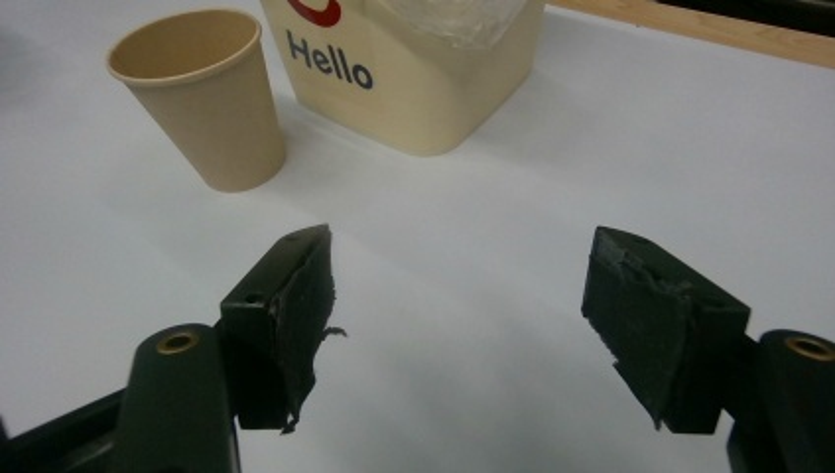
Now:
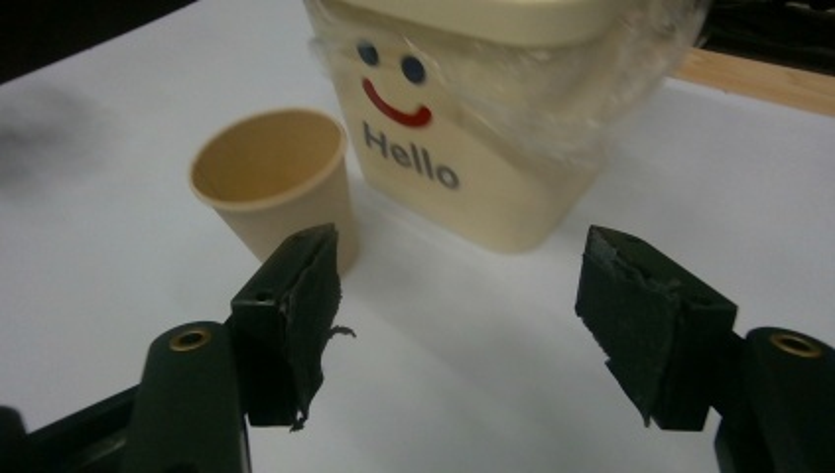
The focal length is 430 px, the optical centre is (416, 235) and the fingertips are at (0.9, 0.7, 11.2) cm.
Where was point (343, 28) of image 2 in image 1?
out of view
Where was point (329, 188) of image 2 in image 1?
[246, 70]
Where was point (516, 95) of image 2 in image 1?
out of view
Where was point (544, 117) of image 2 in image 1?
out of view
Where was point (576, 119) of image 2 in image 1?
out of view
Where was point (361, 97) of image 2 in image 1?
[280, 1]
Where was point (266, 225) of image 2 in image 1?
[183, 105]
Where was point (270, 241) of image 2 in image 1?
[189, 124]
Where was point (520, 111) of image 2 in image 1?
out of view
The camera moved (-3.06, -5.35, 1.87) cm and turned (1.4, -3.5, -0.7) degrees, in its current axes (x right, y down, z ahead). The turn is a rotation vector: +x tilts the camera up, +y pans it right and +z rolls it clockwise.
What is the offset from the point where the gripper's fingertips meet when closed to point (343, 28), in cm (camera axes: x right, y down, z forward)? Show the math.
Match in image 1: out of view, so can't triangulate
Estimated depth ≈ 19.8 cm
Right of the camera = (x - centre x) * depth / focal length = (343 - 416) * 19.8 / 430 = -3.4 cm
Down from the camera = (y - centre y) * depth / focal length = (28 - 235) * 19.8 / 430 = -9.5 cm
Offset = (right, down, depth) - fingertips = (-3.4, -9.5, 19.8) - (0.9, 0.7, 11.2) = (-4.3, -10.2, 8.6) cm
Between the fingers? no
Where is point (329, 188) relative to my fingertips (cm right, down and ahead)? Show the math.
Match in image 1: (246, 70)
Lens distortion: small
With the camera's turn undone = (246, 70) rotated by (-1.4, 3.5, 0.7) degrees = (279, 84)
Disparity in y = 84 - 188 = -104 px
Pixels from centre = 84 - 235 = -151 px
Depth = (focal length * move down - pixels from centre * move ahead) / disparity = (430 * (-5.35) - (-151) * 1.87) / (-104) = (-2300.5 - (-282.37)) / (-104) = -2018.13 / (-104) = 19.4 cm
Right of the camera = (x - centre x) * depth / focal length = (329 - 416) * 19.4 / 430 = -3.9 cm
Down from the camera = (y - centre y) * depth / focal length = (188 - 235) * 19.4 / 430 = -2.1 cm
Offset = (right, down, depth) - fingertips = (-3.9, -2.1, 19.4) - (0.9, 0.7, 11.2) = (-4.8, -2.8, 8.2) cm
Between the fingers? no
